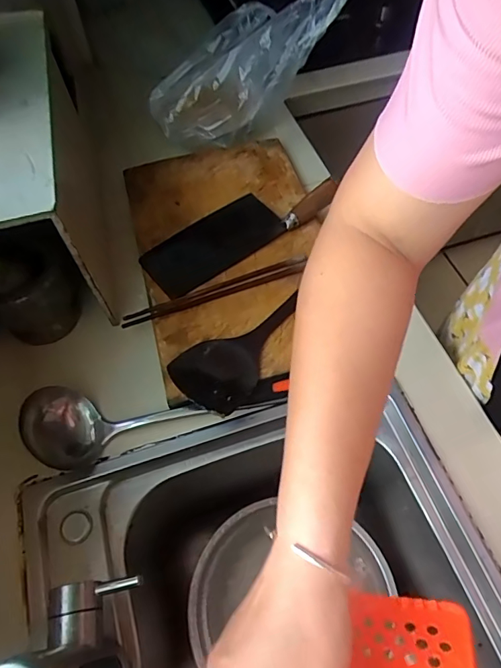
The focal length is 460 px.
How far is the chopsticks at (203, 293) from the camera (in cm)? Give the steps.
Opposite edges: (122, 322), (306, 262)
Physical span ≈ 24.9 cm
Span in the image = √((306 - 122)² + (322 - 262)²) = 194 px
Distance = focal length × physical span / span in the image = 460 × 24.9 / 194 = 59.0 cm
